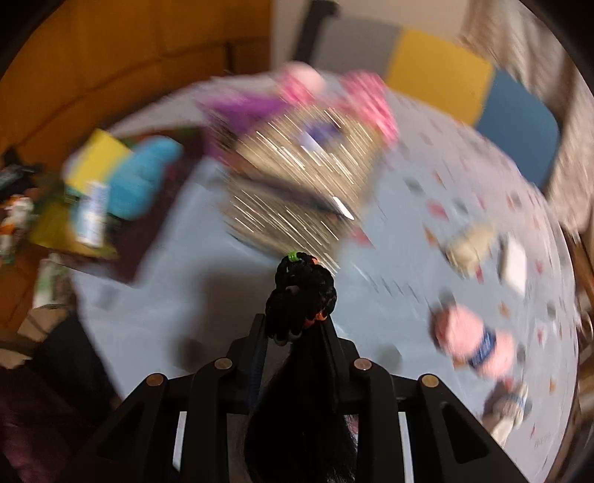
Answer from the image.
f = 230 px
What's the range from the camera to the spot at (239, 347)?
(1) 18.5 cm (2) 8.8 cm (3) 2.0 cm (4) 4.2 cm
2
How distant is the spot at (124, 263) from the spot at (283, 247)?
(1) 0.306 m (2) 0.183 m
2
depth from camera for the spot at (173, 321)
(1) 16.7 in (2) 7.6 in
2
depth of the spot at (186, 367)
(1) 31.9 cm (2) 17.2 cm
2
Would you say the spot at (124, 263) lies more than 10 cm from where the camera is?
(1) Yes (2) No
1
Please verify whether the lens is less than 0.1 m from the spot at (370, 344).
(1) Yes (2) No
2
